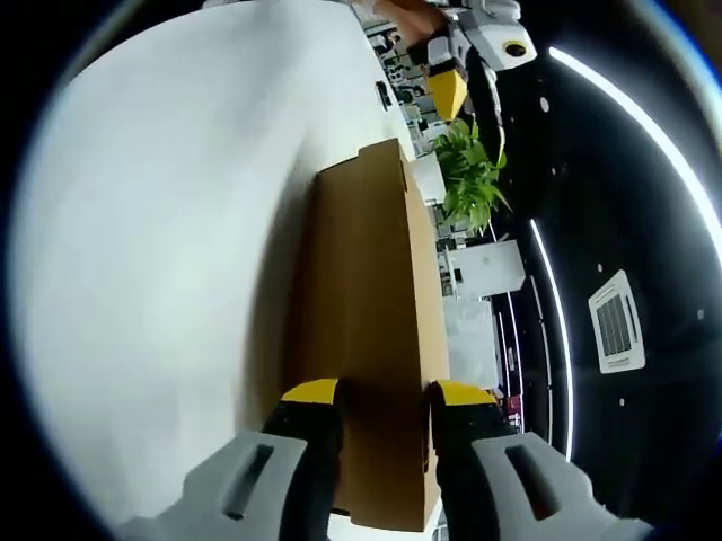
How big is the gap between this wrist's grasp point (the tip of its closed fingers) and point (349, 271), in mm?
67

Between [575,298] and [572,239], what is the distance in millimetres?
895

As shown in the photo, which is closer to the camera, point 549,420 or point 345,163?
point 345,163

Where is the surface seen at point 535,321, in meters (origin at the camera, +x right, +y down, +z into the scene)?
(3.597, 1.067, 4.486)

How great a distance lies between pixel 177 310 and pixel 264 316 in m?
0.062

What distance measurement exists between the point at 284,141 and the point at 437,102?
0.139m

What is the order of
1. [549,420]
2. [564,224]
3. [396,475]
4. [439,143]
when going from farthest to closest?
[549,420], [564,224], [439,143], [396,475]

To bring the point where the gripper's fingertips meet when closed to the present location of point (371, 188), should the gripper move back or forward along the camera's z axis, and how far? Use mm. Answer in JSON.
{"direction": "forward", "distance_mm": 39}

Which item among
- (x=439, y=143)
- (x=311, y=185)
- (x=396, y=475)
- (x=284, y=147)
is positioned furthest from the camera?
(x=439, y=143)

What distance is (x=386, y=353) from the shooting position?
0.111m

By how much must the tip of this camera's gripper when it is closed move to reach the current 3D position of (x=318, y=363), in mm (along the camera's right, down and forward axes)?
(-46, -4, 1)

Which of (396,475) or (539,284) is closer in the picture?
(396,475)

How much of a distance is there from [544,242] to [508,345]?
2.594m

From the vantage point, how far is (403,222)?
14.3 centimetres

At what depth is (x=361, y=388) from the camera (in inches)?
4.22

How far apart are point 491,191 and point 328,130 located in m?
0.546

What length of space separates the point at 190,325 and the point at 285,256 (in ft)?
0.309

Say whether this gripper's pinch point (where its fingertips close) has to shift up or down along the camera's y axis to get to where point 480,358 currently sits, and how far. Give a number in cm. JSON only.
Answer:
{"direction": "down", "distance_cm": 34.5}

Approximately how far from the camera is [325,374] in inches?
4.88

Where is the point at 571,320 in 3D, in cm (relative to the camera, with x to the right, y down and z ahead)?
(309.5, 72.9, 280.6)

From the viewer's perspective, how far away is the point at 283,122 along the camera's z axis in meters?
0.182

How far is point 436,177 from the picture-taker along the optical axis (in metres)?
0.636

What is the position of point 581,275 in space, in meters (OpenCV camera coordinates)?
(2.935, 0.006, 2.481)

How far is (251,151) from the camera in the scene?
142mm

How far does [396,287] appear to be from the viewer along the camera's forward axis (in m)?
0.125

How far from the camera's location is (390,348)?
0.112 m
